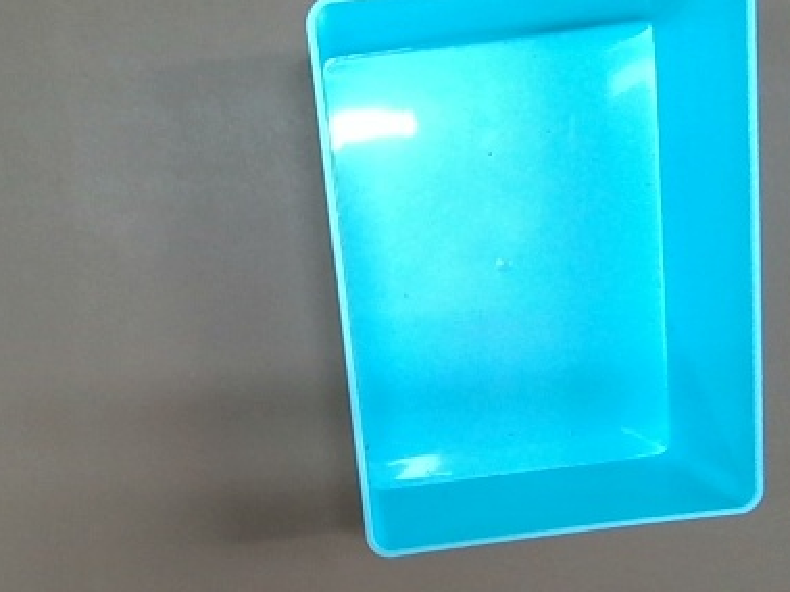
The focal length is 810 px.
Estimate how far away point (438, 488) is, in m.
0.574
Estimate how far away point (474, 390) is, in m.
0.568
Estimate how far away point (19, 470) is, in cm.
57.5
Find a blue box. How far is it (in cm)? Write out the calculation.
Position in the image: (540, 132)
Opposite edges: (336, 276), (758, 226)
Size in the image = sqrt((758 - 336)^2 + (276 - 226)^2) = 425 px
Physical size ≈ 25.6 cm
Depth = focal length * physical size / size in the image = 810 * 25.6 / 425 = 48.8 cm
